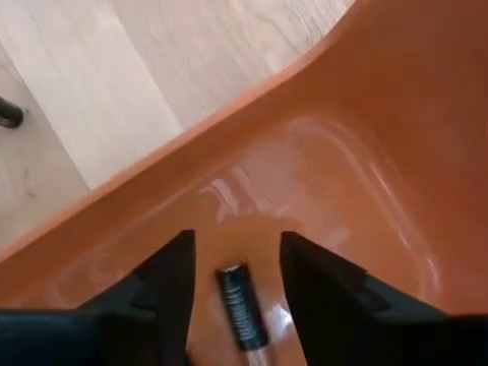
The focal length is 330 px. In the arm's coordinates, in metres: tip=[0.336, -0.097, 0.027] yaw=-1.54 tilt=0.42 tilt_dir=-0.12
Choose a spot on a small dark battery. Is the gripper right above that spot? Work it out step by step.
Small dark battery: pixel (238, 296)
Going straight down, the gripper lands at: (232, 233)
Gap right in the image ≈ 0.001 m
Gap up in the image ≈ -0.024 m
Image right, in the arm's axes = (cos(yaw), sin(yaw)) = (cos(-1.54), sin(-1.54)) = (0.031, -1.000)
Image up, in the arm's axes = (-sin(yaw), cos(yaw)) = (1.000, 0.031)
Move = gap right · image right + gap up · image up = 0.001 · (0.031, -1.000) + (-0.024) · (1.000, 0.031) = (-0.024, -0.002) m
Goal = tip + move = (0.336, -0.097) + (-0.024, -0.002) = (0.312, -0.099) m
Length of the move = √((-0.024)² + (-0.002)²) = 0.024 m
Lined up (within 0.02 m)? 0.024 ≥ 0.02, so no
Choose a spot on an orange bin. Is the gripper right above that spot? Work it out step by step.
Orange bin: pixel (348, 157)
Going straight down, the gripper lands at: (232, 233)
Gap right in the image ≈ 0.048 m
Gap up in the image ≈ 0.032 m
Image right, in the arm's axes = (cos(yaw), sin(yaw)) = (cos(-1.54), sin(-1.54)) = (0.031, -1.000)
Image up, in the arm's axes = (-sin(yaw), cos(yaw)) = (1.000, 0.031)
Move = gap right · image right + gap up · image up = 0.048 · (0.031, -1.000) + 0.032 · (1.000, 0.031) = (0.033, -0.047) m
Goal = tip + move = (0.336, -0.097) + (0.033, -0.047) = (0.369, -0.144) m
Length of the move = √(0.033² + (-0.047)²) = 0.057 m
Lined up (within 0.02 m)? 0.057 ≥ 0.02, so no
